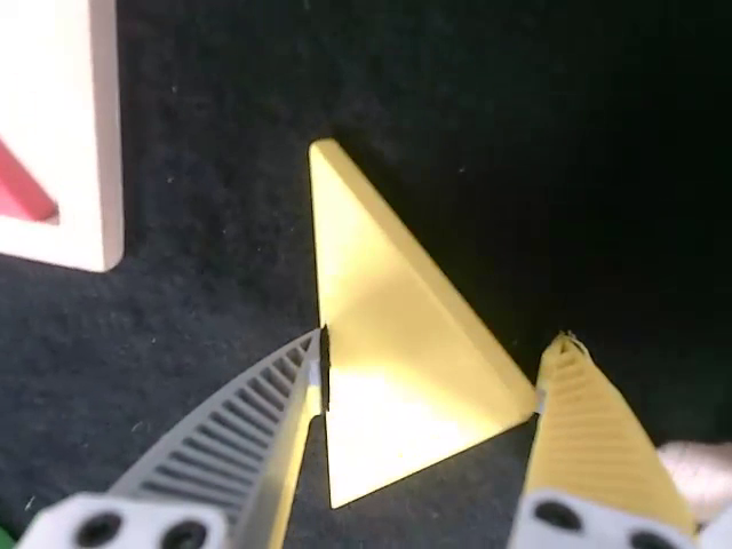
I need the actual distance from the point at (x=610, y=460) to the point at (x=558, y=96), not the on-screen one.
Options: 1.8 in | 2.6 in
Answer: 2.6 in
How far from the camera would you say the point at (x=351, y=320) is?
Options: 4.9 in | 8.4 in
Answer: 4.9 in
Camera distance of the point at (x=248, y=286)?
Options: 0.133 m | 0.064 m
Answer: 0.133 m
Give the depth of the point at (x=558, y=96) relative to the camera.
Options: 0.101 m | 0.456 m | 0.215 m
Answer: 0.101 m
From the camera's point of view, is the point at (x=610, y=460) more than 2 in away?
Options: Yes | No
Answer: Yes
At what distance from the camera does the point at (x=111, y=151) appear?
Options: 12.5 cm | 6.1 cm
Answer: 12.5 cm
